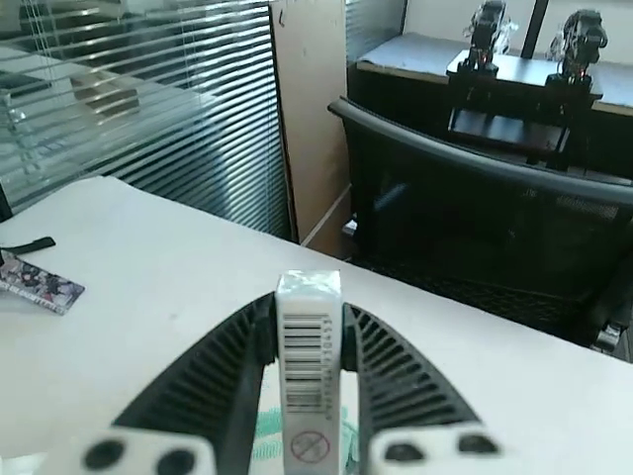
[request] how about the spot at pixel (45, 440), is it farther than 600 mm from the camera
(Y/N)
[reply] N
[request] Need the farther of the small printed card at (40, 282) and the stick at (309, 367) from the camera.
[reply] the small printed card
[request] I want to know how far the spot at pixel (94, 384) is from the camera.
[reply] 468 mm
[request] Where along the depth axis is the spot at pixel (239, 178), counting from the camera?
[reply] 1288 mm
[request] What's the camera's distance to the spot at pixel (333, 136)?
[reply] 1488 mm
[request] the spot at pixel (97, 85) or the spot at pixel (230, 139) nearer to camera
[reply] the spot at pixel (97, 85)
